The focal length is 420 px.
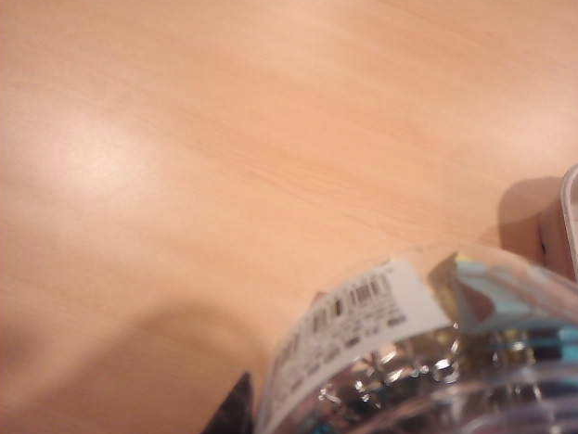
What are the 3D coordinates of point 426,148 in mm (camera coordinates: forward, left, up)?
(342, -112, 56)

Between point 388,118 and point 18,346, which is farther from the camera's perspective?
point 388,118

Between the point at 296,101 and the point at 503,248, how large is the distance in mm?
198

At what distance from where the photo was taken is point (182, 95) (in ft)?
1.083

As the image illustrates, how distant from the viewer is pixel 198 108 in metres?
0.328

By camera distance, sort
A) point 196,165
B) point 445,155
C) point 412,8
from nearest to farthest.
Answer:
1. point 196,165
2. point 445,155
3. point 412,8

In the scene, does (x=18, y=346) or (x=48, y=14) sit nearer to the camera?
(x=18, y=346)

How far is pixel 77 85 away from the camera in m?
0.321

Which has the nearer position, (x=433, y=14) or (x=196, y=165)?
(x=196, y=165)

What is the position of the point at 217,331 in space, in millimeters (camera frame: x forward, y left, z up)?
(276, 47, -75)

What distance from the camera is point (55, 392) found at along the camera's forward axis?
0.254 metres

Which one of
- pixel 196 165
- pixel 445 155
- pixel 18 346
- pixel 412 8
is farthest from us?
pixel 412 8

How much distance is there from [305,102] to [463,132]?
0.135 metres

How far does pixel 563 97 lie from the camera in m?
0.379

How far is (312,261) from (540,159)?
21.8 cm

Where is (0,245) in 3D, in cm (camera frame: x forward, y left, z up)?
(27.7, 18.7, -1.8)

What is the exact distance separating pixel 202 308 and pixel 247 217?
0.070 m

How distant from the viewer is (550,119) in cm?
36.9

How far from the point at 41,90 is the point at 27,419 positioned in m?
0.225

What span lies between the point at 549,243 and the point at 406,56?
195 mm

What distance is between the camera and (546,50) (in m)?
0.395

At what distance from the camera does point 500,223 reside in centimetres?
32.9

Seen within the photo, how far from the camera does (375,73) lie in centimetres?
36.1
